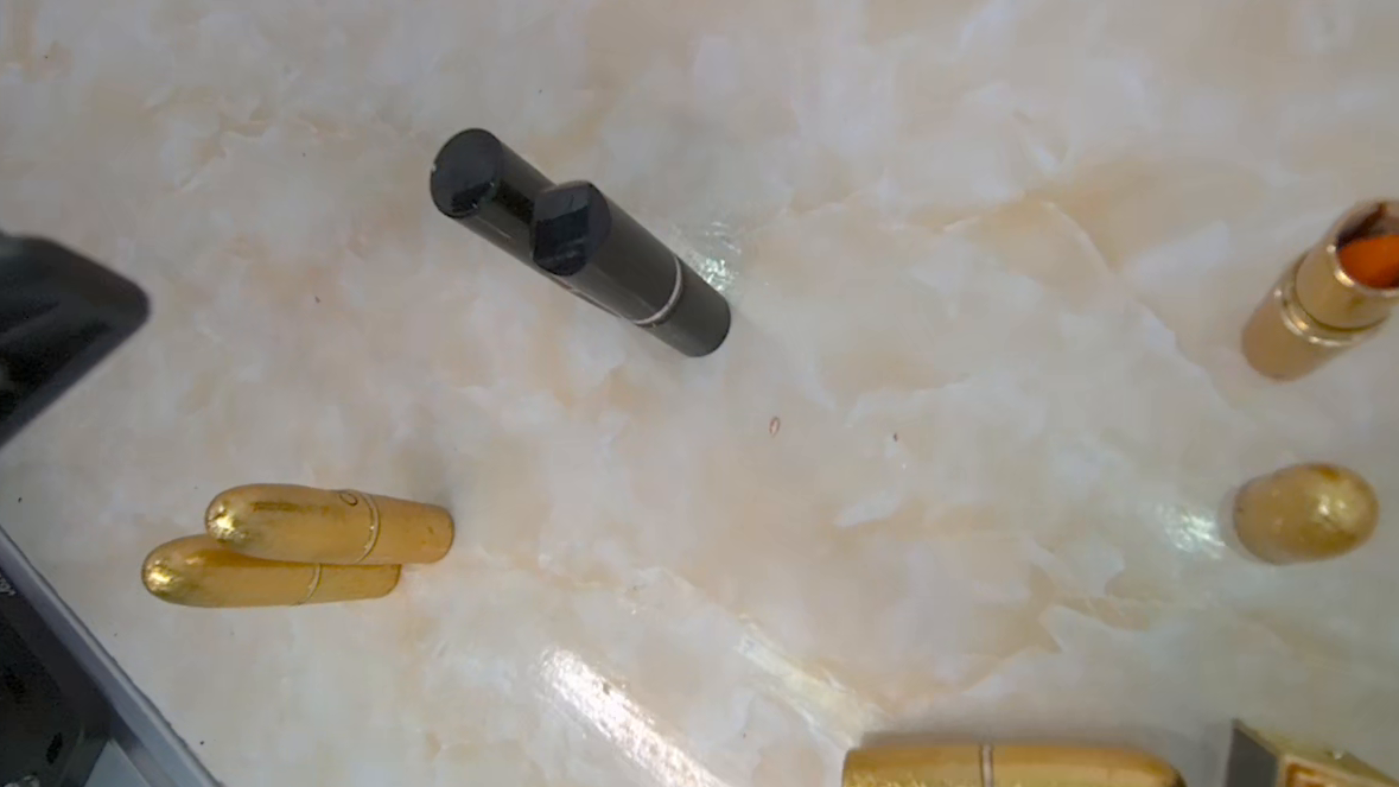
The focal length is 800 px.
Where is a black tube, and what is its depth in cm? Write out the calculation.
Location: (604, 255)
Endpoints: (600, 305), (655, 238)
Span in the image = √((655 − 600)² + (305 − 238)²) = 87 px
True span ≈ 1.9 cm
Depth = focal length × true span / span in the image = 800 × 1.9 / 87 = 17.5 cm
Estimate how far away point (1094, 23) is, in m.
0.213
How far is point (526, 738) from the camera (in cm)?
23.6
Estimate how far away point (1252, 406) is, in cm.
18.7
